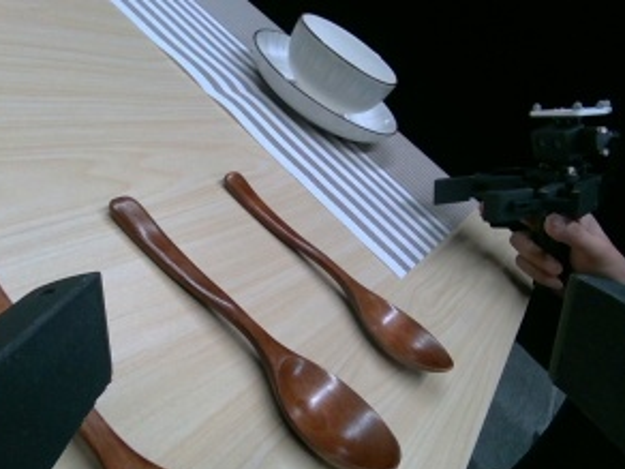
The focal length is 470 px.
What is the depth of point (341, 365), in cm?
24.8
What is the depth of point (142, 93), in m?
0.339
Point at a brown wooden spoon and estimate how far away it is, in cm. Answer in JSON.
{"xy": [337, 425], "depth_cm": 20.2}
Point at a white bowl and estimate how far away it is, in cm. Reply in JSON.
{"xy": [341, 71], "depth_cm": 43.7}
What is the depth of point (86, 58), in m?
0.330
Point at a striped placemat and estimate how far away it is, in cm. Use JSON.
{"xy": [369, 180], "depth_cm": 44.6}
